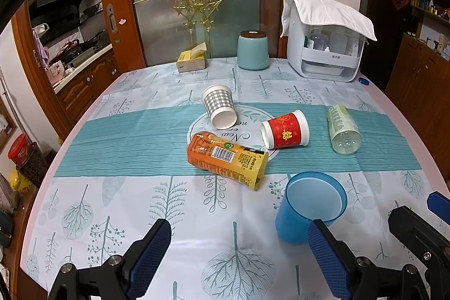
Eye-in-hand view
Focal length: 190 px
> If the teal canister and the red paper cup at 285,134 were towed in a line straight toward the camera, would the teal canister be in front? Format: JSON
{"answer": "no"}
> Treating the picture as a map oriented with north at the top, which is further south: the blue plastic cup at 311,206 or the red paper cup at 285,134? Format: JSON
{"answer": "the blue plastic cup"}
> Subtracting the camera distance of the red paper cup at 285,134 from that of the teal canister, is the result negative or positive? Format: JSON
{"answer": "positive"}
